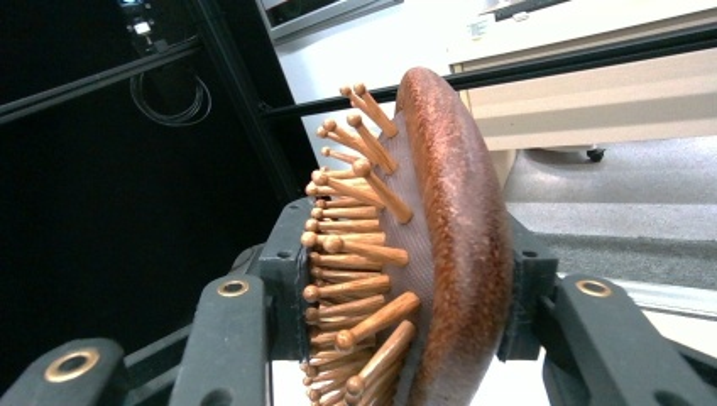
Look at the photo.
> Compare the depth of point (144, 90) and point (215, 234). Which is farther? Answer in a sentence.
Between point (144, 90) and point (215, 234), the greater distance from the camera belongs to point (215, 234).
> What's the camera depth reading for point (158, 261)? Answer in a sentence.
The range from the camera to point (158, 261) is 1.3m.
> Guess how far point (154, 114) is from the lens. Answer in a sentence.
The distance from the camera to point (154, 114) is 1.3m.
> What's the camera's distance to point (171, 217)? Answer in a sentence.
Point (171, 217) sits 1.4m from the camera.
